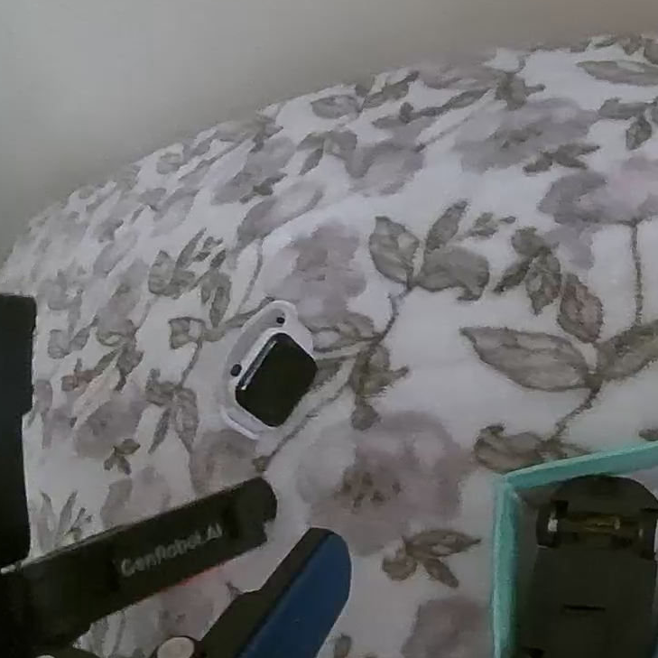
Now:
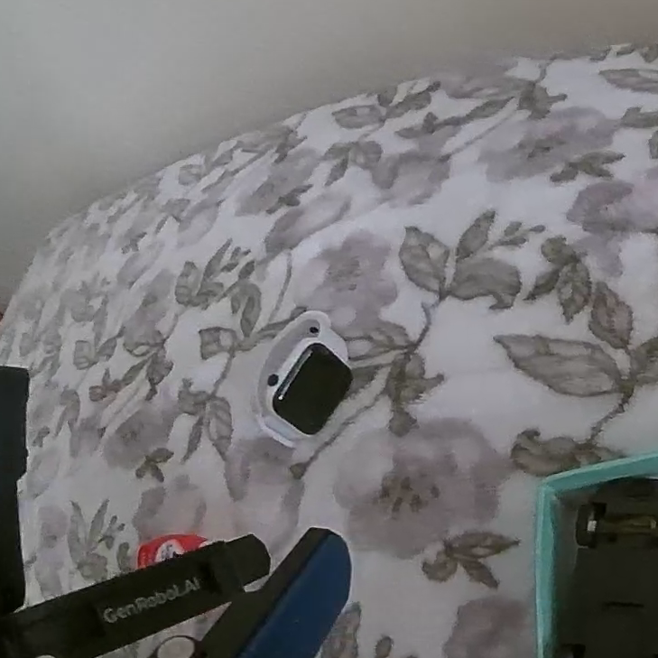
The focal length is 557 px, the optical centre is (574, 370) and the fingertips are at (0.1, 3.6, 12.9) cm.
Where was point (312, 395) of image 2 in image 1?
[276, 386]
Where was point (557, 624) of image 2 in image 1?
[516, 626]
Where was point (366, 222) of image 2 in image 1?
[337, 211]
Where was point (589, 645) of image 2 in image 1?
[549, 650]
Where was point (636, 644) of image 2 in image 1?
[598, 650]
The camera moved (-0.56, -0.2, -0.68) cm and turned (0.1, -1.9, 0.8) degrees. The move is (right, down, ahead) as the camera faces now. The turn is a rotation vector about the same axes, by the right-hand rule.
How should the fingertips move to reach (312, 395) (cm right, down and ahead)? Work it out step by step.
Same point in image 1: (276, 386)
Lens distortion: too large to triangulate
Estimated depth ≈ 22.3 cm
Right of the camera ≈ -11.4 cm
Down from the camera ≈ 1.1 cm
Offset = (right, down, depth) − fingertips = (-11.4, 1.1, 22.3) − (0.1, 3.6, 12.9) = (-11.5, -2.5, 9.4) cm
Would closing now pinch that exact spot? no
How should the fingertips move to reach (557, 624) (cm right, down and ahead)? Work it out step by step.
Same point in image 1: (516, 626)
Lens distortion: too large to triangulate
Estimated depth ≈ 14.9 cm
Right of the camera ≈ -0.5 cm
Down from the camera ≈ 7.3 cm
Offset = (right, down, depth) − fingertips = (-0.5, 7.3, 14.9) − (0.1, 3.6, 12.9) = (-0.6, 3.7, 2.0) cm
Would closing now pinch that exact spot? no
